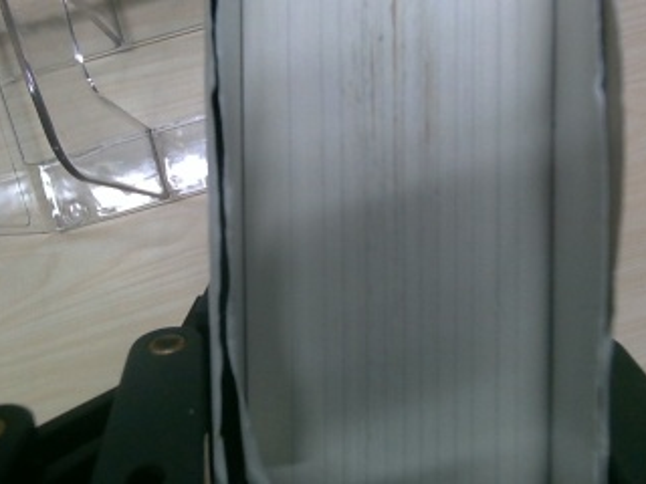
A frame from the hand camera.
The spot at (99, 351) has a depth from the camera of 0.279 m.
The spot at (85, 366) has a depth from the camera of 0.279 m.
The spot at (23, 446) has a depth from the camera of 0.056 m.
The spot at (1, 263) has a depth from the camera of 0.272 m.
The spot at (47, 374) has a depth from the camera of 0.277 m.
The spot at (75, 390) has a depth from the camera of 0.279 m.
